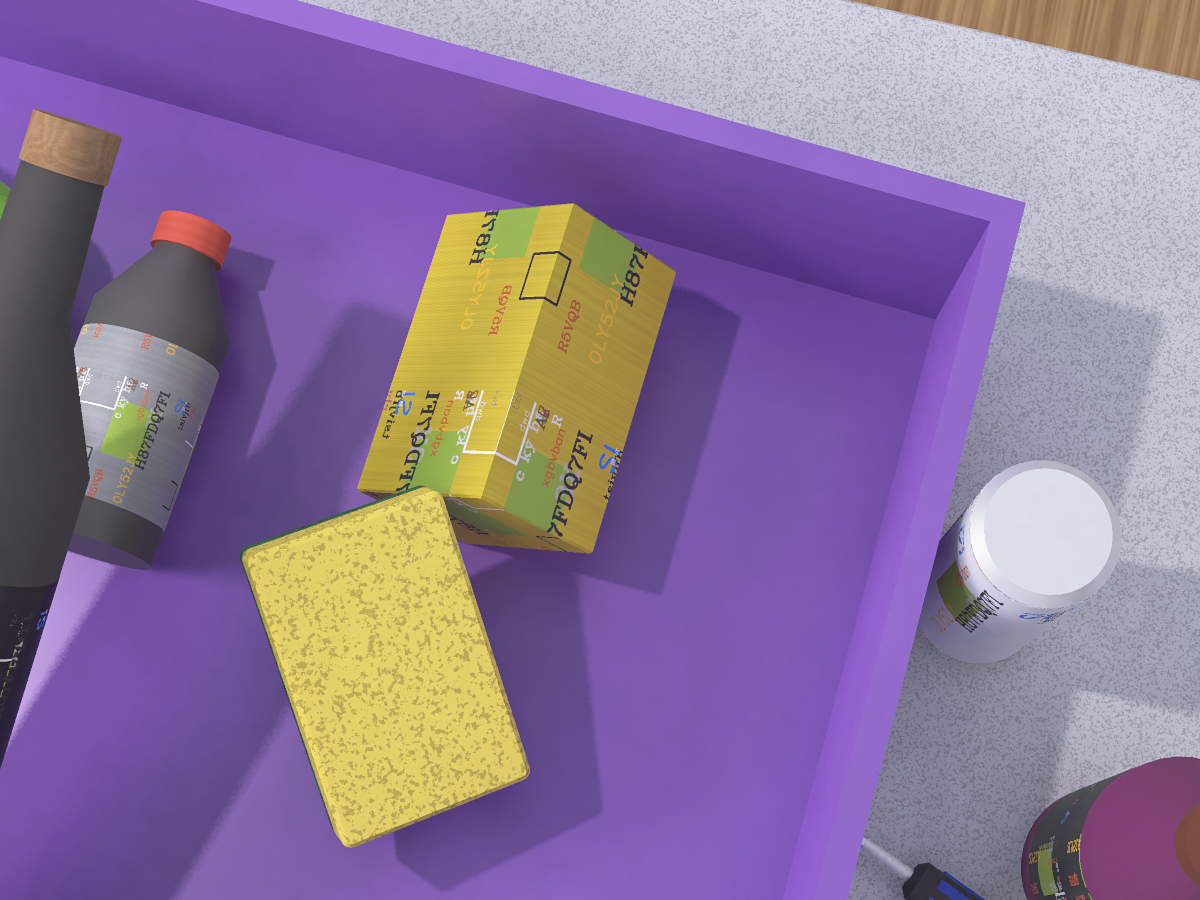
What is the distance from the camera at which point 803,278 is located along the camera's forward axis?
0.890 m

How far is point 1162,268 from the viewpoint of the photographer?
0.903 m

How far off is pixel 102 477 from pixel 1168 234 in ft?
1.497

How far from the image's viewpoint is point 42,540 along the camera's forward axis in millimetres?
704

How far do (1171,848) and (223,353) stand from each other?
0.410m

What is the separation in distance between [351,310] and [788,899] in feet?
0.987

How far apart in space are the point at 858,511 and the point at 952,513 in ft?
0.129

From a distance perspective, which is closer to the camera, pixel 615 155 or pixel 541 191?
pixel 615 155

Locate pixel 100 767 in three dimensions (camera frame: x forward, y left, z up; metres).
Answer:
(0.839, 0.198, -0.126)

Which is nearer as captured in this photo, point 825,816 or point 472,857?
point 825,816

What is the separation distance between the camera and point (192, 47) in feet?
2.758

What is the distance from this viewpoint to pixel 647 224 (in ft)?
2.896

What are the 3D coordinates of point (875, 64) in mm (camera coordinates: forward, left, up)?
(924, -120, 168)

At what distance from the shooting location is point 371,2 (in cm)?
92.6

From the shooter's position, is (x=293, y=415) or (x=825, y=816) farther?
(x=293, y=415)

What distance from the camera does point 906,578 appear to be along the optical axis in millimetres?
745

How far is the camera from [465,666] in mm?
777
